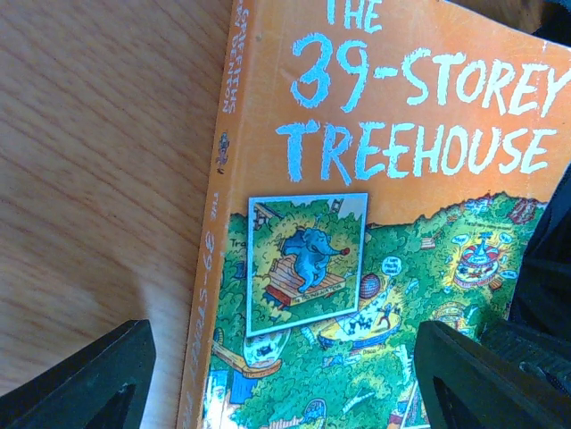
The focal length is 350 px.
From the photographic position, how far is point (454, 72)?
0.102m

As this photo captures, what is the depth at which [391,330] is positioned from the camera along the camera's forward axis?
0.117 m

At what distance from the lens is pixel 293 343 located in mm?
102

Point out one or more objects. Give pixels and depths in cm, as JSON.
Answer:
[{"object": "book", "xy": [375, 224], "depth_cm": 10.6}, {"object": "bare worktop", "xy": [99, 179], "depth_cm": 8.8}]

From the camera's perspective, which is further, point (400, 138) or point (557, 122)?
point (557, 122)

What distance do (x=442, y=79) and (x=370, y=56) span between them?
0.086 feet

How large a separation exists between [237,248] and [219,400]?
43mm

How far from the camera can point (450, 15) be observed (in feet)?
0.314

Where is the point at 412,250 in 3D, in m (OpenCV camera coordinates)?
(0.042, 0.011, 0.113)

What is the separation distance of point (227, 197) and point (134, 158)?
2.8cm

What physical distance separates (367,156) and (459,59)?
41 mm

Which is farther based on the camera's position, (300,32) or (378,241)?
(378,241)

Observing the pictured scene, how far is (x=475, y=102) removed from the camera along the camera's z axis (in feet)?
0.354

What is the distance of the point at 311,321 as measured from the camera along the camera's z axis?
0.339 feet

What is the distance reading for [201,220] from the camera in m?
0.103

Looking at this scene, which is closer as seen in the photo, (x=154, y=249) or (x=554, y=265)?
(x=154, y=249)

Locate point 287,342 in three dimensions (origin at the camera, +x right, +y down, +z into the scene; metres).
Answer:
(0.002, 0.037, 0.101)

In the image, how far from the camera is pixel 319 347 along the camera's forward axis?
10.7 centimetres
